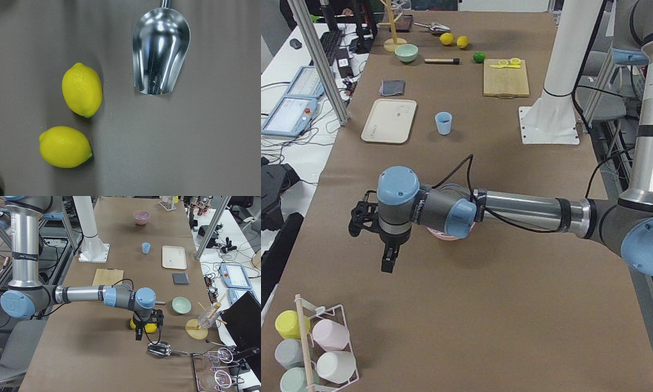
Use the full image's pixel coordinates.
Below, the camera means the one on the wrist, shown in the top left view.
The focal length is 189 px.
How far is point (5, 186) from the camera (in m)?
0.370
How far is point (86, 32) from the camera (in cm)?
35.4
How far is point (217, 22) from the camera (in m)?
0.358
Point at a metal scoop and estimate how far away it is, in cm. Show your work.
Location: (161, 50)
Endpoints: (132, 47), (188, 47)
Apparent size = 188 - 132 = 56 px
Actual size ≈ 9.6 cm
Depth = focal length * actual size / apparent size = 189 * 9.6 / 56 = 32.4 cm
